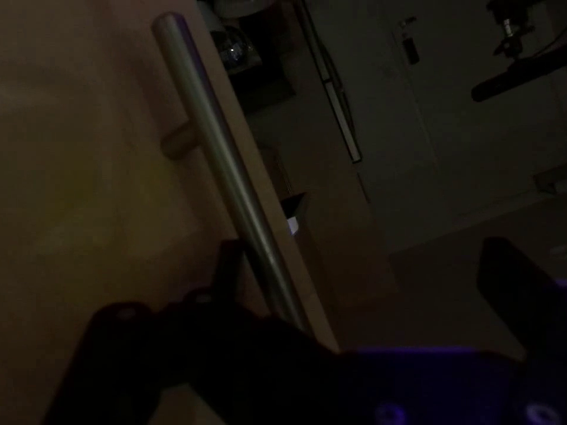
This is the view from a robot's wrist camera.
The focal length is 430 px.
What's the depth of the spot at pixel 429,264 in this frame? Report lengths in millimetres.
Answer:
2857 mm
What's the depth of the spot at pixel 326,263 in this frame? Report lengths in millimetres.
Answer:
2582 mm
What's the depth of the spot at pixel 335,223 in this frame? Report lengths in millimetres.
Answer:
2549 mm
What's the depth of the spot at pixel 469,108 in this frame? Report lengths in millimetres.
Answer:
3095 mm
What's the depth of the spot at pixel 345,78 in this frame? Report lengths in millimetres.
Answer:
3076 mm
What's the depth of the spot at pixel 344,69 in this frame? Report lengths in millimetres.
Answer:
3064 mm
